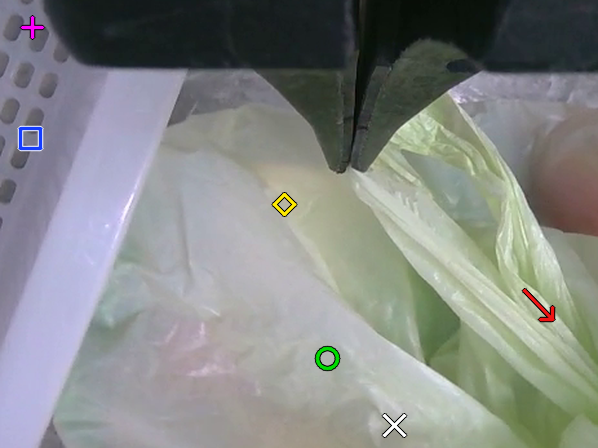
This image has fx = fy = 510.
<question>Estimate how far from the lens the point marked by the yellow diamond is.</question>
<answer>approximately 0.159 m</answer>
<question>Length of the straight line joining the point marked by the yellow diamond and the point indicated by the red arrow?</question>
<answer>approximately 0.089 m</answer>
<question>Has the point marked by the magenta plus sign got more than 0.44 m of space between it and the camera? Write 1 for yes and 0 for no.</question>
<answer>0</answer>
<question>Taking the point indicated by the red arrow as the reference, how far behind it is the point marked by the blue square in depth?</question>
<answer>approximately 0.067 m</answer>
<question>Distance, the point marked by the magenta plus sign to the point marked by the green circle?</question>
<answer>approximately 0.177 m</answer>
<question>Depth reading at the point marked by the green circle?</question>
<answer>approximately 0.144 m</answer>
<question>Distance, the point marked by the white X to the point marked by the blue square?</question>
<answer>approximately 0.182 m</answer>
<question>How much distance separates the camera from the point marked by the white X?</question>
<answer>approximately 0.142 m</answer>
